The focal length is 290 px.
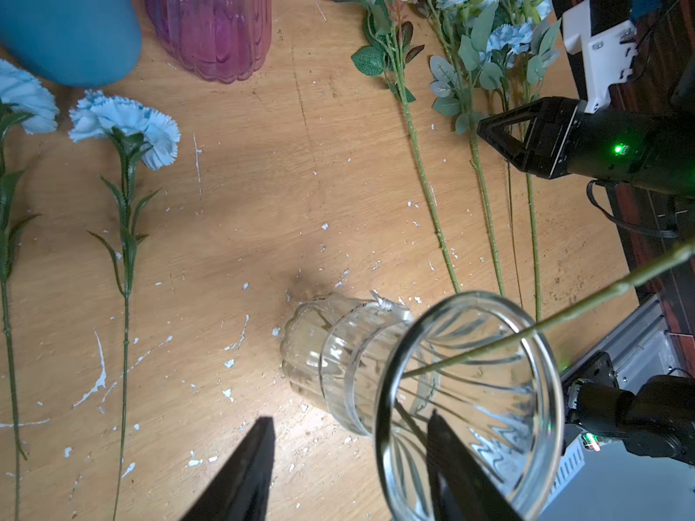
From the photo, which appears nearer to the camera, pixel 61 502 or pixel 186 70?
pixel 61 502

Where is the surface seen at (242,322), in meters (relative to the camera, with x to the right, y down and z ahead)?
(-0.102, 0.057, 0.284)

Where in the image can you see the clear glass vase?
[323, 356]

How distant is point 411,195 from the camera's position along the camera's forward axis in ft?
1.243

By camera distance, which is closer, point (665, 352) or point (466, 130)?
point (466, 130)

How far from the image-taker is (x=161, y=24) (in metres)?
0.245

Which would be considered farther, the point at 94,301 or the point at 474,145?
the point at 474,145

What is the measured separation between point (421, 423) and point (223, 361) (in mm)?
210

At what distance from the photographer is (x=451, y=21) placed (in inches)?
15.56

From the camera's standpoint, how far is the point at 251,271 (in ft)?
0.955

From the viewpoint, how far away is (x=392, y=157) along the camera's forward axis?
1.218ft

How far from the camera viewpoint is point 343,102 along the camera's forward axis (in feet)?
1.148

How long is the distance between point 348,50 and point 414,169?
0.157m

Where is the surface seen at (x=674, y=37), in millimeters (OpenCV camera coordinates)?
(505, -324, 460)

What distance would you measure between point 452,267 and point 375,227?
0.412ft

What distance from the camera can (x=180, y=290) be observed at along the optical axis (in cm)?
26.4

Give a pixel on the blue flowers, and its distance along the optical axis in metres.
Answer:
[124,126], 0.219 metres

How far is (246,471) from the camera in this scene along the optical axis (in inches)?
2.70

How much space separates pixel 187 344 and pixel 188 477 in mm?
109
